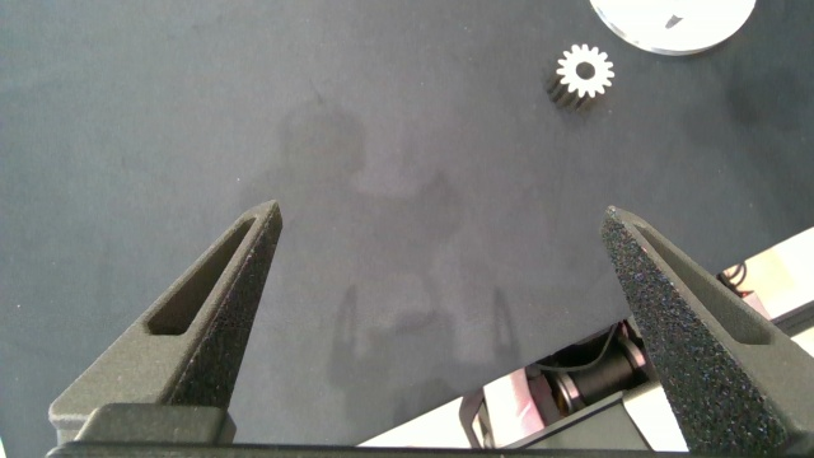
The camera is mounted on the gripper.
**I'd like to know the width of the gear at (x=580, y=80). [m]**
roughly 0.037 m

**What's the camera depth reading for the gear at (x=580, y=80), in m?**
roughly 0.304 m

